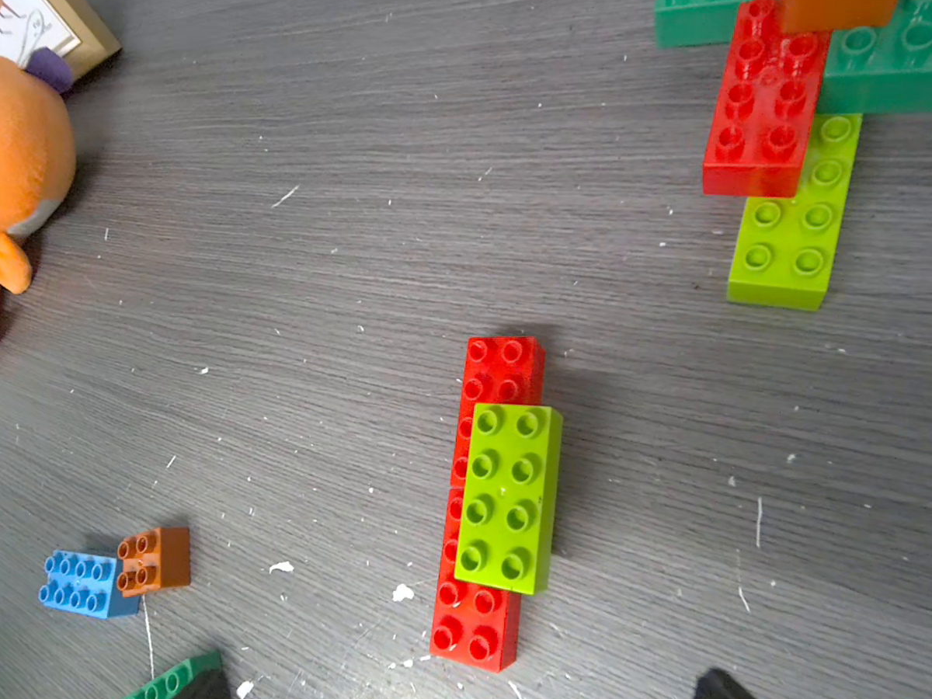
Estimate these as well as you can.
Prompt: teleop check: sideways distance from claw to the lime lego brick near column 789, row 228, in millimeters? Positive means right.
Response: 115

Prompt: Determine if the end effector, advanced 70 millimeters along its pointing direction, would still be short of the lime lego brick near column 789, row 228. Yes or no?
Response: Yes

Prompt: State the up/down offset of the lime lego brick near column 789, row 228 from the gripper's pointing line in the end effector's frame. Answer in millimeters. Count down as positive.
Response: -54

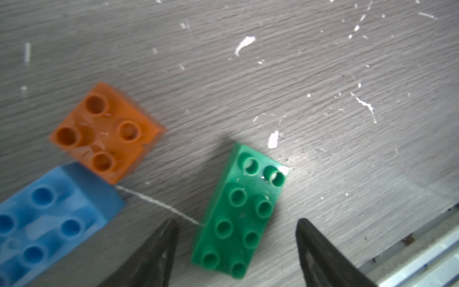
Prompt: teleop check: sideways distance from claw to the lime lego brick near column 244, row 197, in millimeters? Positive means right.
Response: 6

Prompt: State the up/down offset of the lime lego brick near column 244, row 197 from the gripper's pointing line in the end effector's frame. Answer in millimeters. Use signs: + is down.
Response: -26

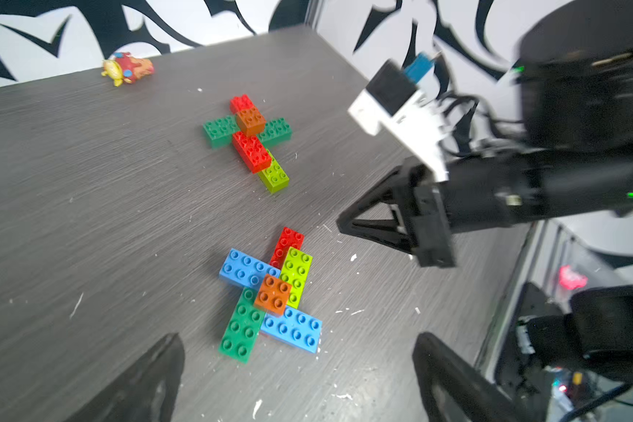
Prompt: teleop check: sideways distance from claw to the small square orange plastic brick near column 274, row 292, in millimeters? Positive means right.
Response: -21

